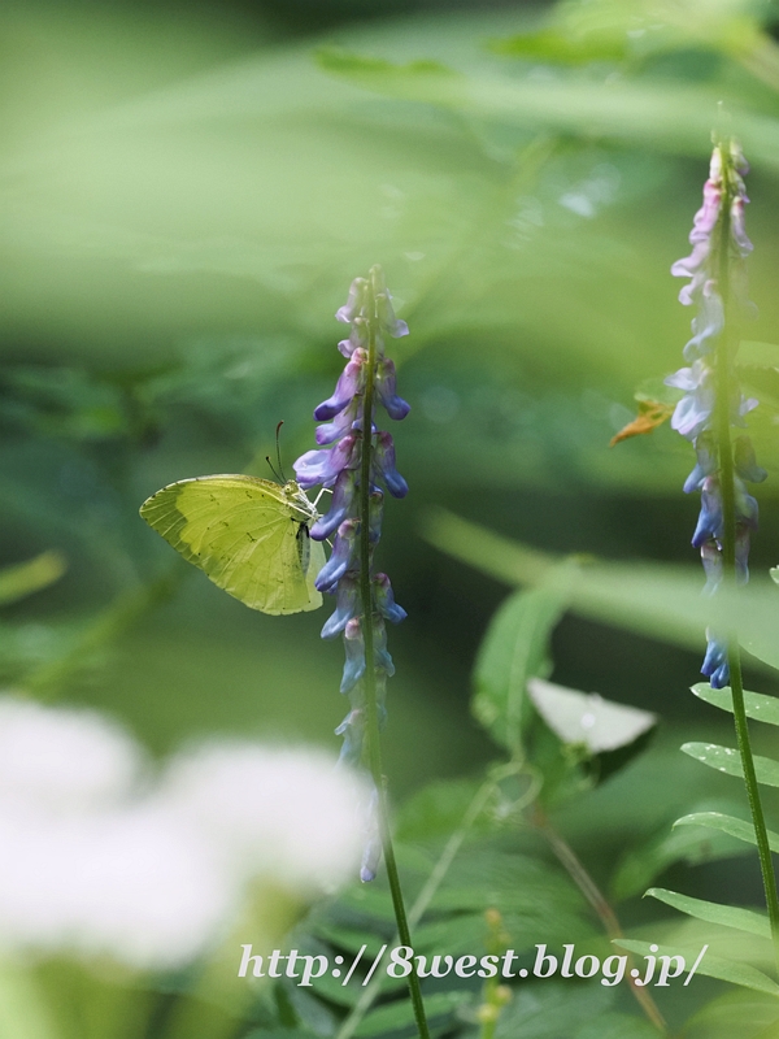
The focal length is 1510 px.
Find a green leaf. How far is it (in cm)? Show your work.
Position in the image: (513, 663)
Endpoints: (492, 737), (535, 588)
Size in pixels = sqrt((535 - 492)^2 + (737 - 588)^2) = 155 px
Actual size: about 2.4 cm
Distance from the camera = focal length * actual size / size in pixels = 1510 * 2.4 / 155 = 23.4 cm
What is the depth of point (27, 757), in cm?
27.2
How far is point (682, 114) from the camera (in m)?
0.154
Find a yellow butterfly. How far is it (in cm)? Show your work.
Position in the image: (244, 538)
Endpoints: (157, 491), (321, 596)
Size in pixels = sqrt((321 - 157)^2 + (596 - 491)^2) = 195 px
Actual size: about 2.8 cm
Distance from the camera = focal length * actual size / size in pixels = 1510 * 2.8 / 195 = 21.7 cm
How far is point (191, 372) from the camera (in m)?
0.305
